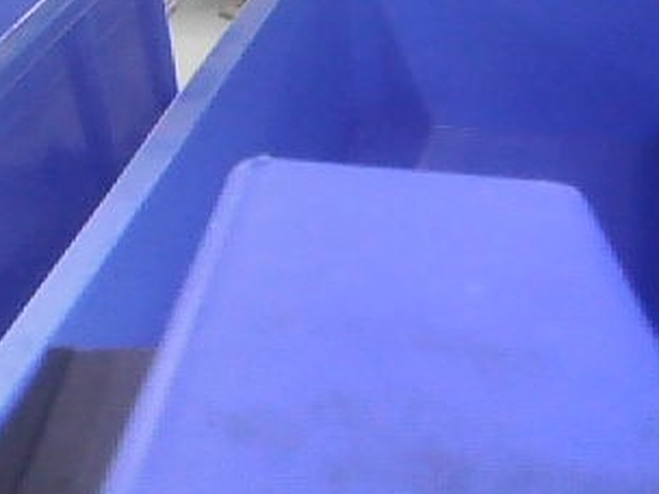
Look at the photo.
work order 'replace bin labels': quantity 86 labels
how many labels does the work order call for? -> 86 labels
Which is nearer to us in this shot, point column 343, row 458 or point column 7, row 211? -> point column 343, row 458
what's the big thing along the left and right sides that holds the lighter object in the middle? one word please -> bin
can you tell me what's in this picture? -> a blurry close-up of a lighter blue, box-like object with rounded corners inside a deep blue bin, with a dark object at the lower left and another blue surface beyond the bin's edge.
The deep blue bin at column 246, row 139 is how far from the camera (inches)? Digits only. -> 22.0
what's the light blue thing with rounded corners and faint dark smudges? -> a box-like blue object, maybe an upturned bin
